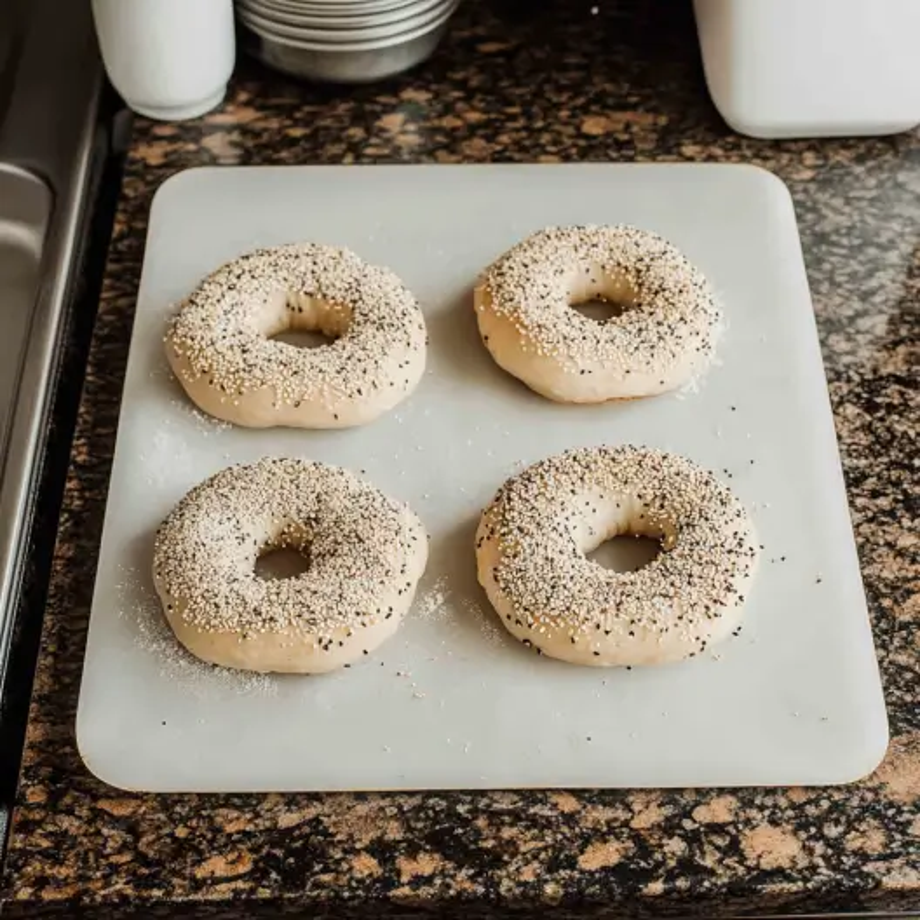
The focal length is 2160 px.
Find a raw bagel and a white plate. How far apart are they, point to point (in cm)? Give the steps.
Raw bagel: pixel (595, 593), depth ≈ 80.6 cm
White plate: pixel (453, 473), depth ≈ 86.5 cm
Offset in the image plane ≈ 6.9 cm
Depth offset = 86.5 − 80.6 = 5.9 cm
Distance = √(offset in the image plane² + depth offset²) = √(6.9² + 5.9²) = 9.1 cm
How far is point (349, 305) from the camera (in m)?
0.90
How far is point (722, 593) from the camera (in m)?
0.81
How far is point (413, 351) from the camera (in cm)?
88.5
